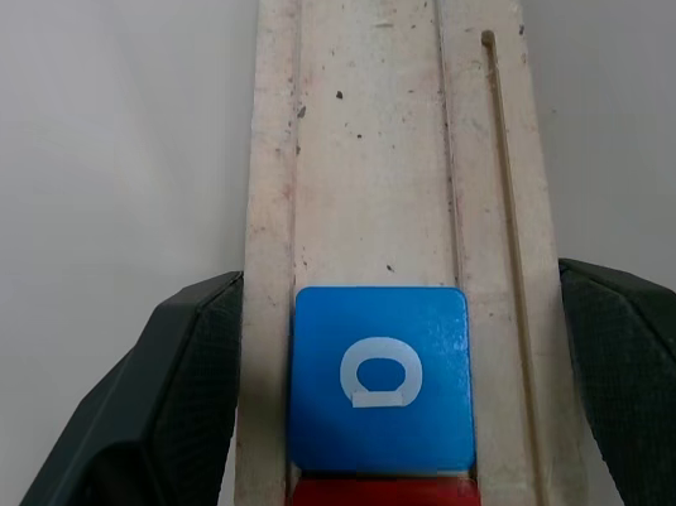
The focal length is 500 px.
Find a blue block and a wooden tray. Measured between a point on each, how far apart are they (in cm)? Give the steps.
Blue block: pixel (379, 403), depth: about 8.5 cm
Wooden tray: pixel (397, 172), depth: about 10.6 cm
Gap across the image: about 4.3 cm
Depth gap = 10.6 - 8.5 = 2.1 cm
Straight-line distance = sqrt(gap across the image^2 + depth gap^2) = sqrt(4.3^2 + 2.1^2) = 4.8 cm
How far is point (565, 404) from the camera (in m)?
0.09
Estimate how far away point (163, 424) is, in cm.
6.1
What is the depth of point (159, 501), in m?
0.06
